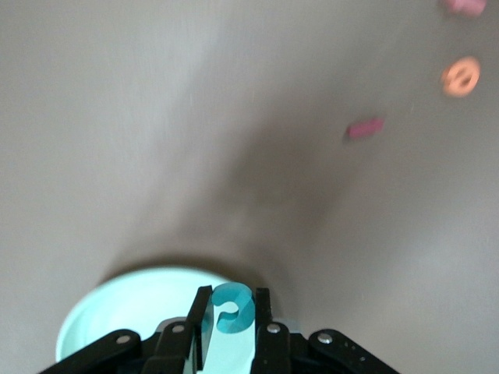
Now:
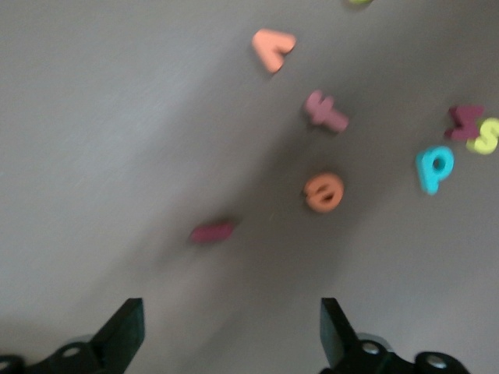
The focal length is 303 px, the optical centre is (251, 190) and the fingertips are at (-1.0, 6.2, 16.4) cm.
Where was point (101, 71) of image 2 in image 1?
out of view
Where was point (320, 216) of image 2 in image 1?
[458, 101]
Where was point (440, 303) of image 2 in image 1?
out of view
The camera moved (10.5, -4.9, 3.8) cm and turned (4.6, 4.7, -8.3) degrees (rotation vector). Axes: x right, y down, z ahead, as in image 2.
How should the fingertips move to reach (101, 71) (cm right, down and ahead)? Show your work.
In image 1: out of view, so can't triangulate
Depth ~ 18.7 cm
Right of the camera ~ -9.4 cm
Down from the camera ~ -7.4 cm
Offset = (right, down, depth) - fingertips = (-9.4, -7.4, 18.7) - (-1.0, 6.2, 16.4) = (-8.4, -13.6, 2.3) cm
If I closed now, would that point be between the fingertips? no
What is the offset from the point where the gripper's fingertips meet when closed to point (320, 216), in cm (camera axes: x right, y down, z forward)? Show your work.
In image 1: (458, 101)
Lens distortion: small
With the camera's turn undone = (458, 101) rotated by (-4.6, -4.7, 8.3) degrees = (429, 157)
Shift in x = 429 - 320 = 109 px
Pixels from centre = 429 - 251 = 178 px
Depth = (focal length * move right - pixels from centre * move ahead) / shift = (303 * 10.5 - 178 * 3.8) / 109 = (3181.5 - 676.4) / 109 = 2505.1 / 109 = 23.0 cm
Right of the camera = (x - centre x) * depth / focal length = (320 - 251) * 23.0 / 303 = 5.2 cm
Down from the camera = (y - centre y) * depth / focal length = (216 - 190) * 23.0 / 303 = 2.0 cm
Offset = (right, down, depth) - fingertips = (5.2, 2.0, 23.0) - (-1.0, 6.2, 16.4) = (6.2, -4.2, 6.6) cm
If I closed now, would that point be between the fingertips? no
